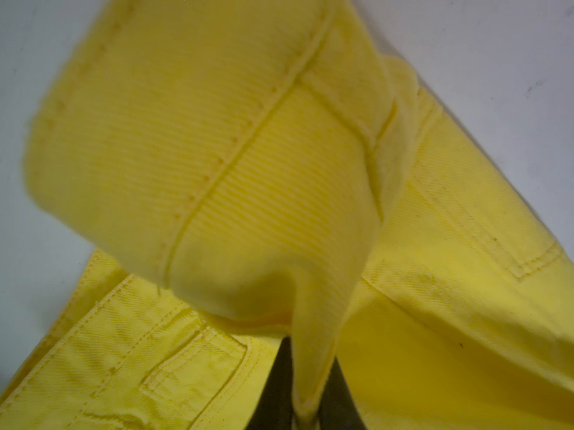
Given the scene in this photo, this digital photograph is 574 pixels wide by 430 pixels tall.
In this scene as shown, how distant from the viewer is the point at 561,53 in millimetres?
136

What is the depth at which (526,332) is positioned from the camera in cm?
15.8

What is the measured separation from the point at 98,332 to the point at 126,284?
0.091 feet

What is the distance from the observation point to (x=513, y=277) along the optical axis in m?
0.151

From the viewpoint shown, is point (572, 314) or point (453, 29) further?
point (572, 314)

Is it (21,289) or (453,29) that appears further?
(21,289)

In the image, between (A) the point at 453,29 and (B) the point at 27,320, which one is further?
(B) the point at 27,320

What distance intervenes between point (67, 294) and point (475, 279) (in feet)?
0.857

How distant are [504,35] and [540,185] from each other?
93mm

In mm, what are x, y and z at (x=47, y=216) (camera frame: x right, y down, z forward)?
(-137, 1, 151)

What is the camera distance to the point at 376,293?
16.1cm

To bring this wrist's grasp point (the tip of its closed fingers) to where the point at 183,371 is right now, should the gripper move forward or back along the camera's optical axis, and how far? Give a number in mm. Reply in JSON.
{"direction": "forward", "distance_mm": 62}

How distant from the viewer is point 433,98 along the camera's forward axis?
0.456 feet

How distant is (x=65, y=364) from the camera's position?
0.137m

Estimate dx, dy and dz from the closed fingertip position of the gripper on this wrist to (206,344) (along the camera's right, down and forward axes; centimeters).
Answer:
(-5.7, 2.5, 6.0)

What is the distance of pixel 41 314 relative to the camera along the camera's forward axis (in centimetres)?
16.3

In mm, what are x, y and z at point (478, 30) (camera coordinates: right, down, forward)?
(115, -103, 134)

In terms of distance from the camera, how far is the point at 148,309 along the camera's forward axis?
14.7 cm

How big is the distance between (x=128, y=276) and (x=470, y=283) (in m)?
0.212

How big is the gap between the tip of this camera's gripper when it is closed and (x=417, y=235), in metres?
0.100

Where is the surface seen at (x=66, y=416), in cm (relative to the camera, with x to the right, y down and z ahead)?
(-11.7, 10.1, 13.9)

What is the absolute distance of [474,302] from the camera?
0.153 m

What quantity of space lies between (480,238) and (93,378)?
243 mm

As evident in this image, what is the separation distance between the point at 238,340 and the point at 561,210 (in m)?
0.235

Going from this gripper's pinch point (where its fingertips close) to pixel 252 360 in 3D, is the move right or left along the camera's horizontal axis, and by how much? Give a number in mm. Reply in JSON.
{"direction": "left", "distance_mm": 29}
